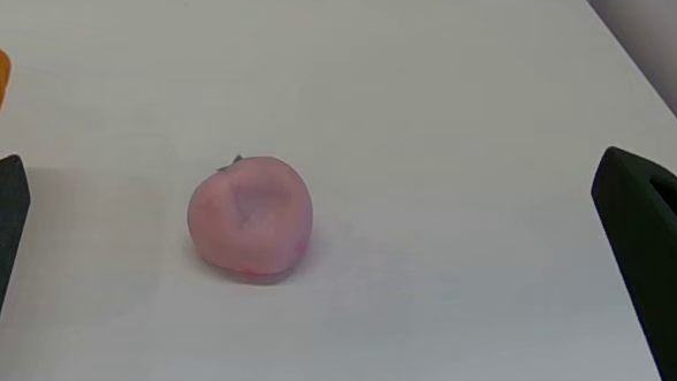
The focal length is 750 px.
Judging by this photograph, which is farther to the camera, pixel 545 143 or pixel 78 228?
pixel 545 143

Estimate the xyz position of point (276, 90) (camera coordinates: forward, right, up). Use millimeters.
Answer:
(528, -45, 71)

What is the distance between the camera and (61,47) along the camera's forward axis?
0.569m

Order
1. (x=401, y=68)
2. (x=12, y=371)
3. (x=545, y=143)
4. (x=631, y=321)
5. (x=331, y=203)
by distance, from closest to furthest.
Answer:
(x=12, y=371) < (x=631, y=321) < (x=331, y=203) < (x=545, y=143) < (x=401, y=68)

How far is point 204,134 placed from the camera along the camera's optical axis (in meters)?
0.477

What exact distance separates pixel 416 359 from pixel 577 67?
0.319 metres

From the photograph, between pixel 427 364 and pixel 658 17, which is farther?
pixel 658 17

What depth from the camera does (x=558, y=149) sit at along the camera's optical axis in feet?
1.576

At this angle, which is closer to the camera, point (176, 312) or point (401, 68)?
point (176, 312)

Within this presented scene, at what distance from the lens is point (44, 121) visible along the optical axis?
18.95 inches

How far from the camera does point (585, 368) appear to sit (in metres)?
0.340

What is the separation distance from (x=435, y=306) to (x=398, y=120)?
16.9 centimetres

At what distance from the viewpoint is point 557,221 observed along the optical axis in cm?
42.3

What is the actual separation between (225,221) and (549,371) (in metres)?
0.159

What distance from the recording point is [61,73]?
53.5 centimetres

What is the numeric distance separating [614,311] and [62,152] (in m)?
0.325

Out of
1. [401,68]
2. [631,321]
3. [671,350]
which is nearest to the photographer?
[671,350]

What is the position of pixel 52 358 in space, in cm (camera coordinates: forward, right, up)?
(32.2, -13.0, -7.6)

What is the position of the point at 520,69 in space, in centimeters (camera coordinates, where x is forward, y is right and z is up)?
(56.6, 13.0, 8.8)

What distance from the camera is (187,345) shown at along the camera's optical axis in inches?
13.15

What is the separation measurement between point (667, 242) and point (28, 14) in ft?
2.024

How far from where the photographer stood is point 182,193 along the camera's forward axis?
42.4 cm

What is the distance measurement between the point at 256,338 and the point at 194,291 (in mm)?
43
